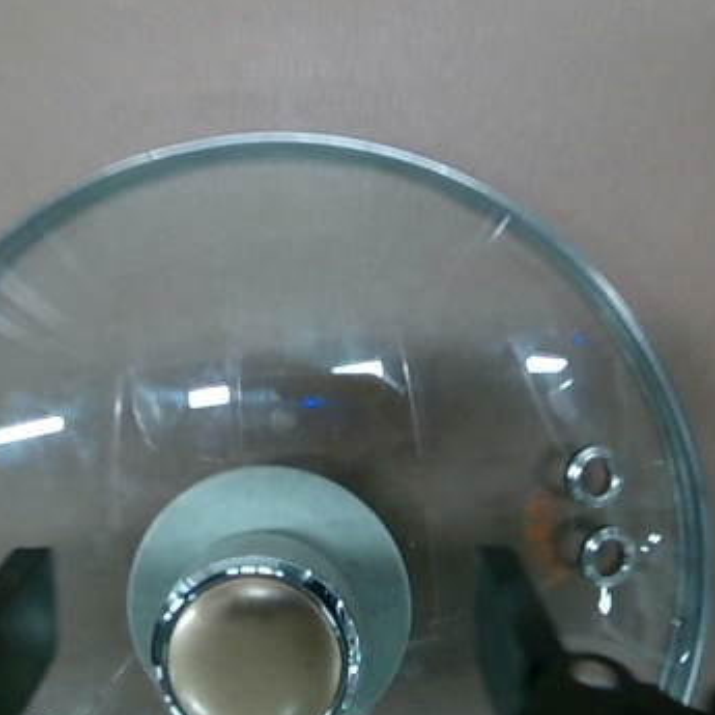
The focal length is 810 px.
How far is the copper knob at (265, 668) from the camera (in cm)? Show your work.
Physical size ≈ 3.8 cm
Endpoints: (175, 624), (335, 703)
Size in pixels = √((335 - 175)² + (703 - 624)²) = 178 px
Depth = focal length · physical size / size in pixels = 810 · 3.8 / 178 = 17.3 cm
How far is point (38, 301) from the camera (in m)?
0.225
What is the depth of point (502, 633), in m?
0.125
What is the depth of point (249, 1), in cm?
21.9
